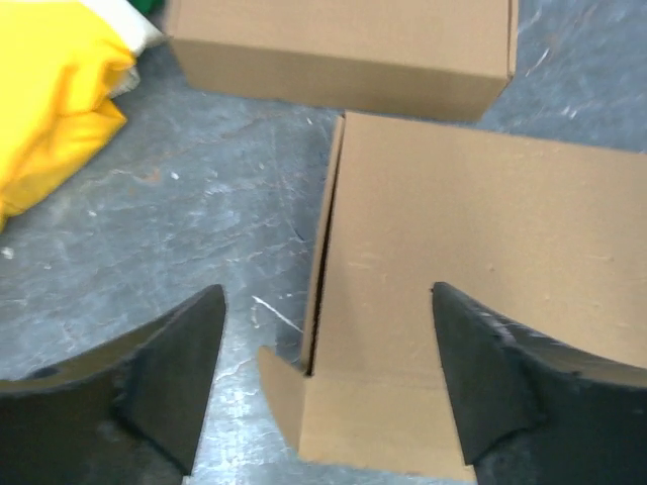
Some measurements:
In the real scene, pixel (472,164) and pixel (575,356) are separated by 21.1 centimeters, point to point.
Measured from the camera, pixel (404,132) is 27.5 centimeters away.
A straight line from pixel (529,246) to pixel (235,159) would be 23.6 centimeters long.
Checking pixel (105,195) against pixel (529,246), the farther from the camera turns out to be pixel (105,195).
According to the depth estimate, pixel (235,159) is 33.4 centimeters from the camera.
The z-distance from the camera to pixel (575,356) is 8.0 centimeters.
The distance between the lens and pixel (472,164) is 27.1 centimeters.
